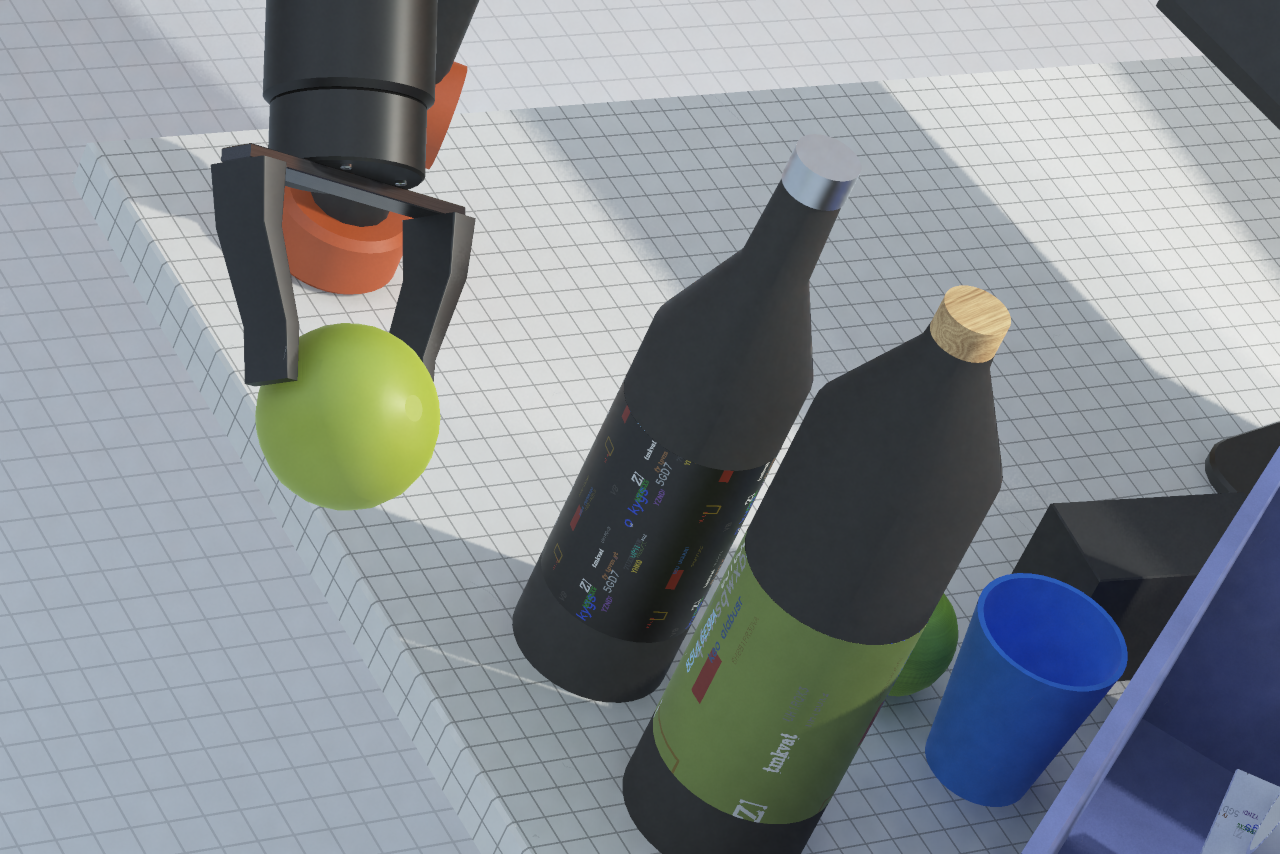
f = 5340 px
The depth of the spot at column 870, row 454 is 2.23 meters.
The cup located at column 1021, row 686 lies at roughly 2.42 meters from the camera.
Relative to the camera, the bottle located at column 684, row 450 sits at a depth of 2.34 meters.
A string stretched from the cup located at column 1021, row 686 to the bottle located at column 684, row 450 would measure 0.20 meters.
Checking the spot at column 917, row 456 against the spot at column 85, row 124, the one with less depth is the spot at column 917, row 456.
